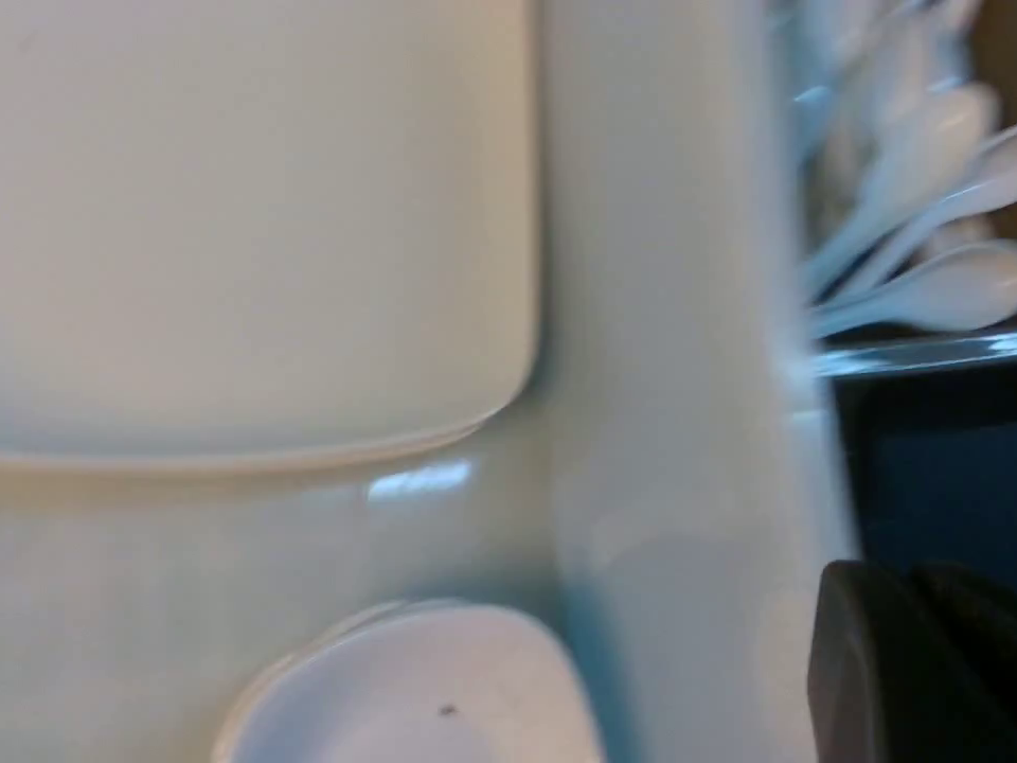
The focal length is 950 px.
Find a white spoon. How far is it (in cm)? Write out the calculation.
Position in the image: (967, 289)
Endpoints: (918, 267), (942, 330)
Size in pixels = √((942 - 918)² + (330 - 267)²) = 67 px
Real size ≈ 3.0 cm
Distance = focal length · real size / size in pixels = 950 · 3.0 / 67 = 42.5 cm
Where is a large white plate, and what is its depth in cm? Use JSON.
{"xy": [190, 205], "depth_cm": 33.9}
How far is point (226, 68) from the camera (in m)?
0.343
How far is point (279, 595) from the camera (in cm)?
35.2
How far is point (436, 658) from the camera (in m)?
0.326
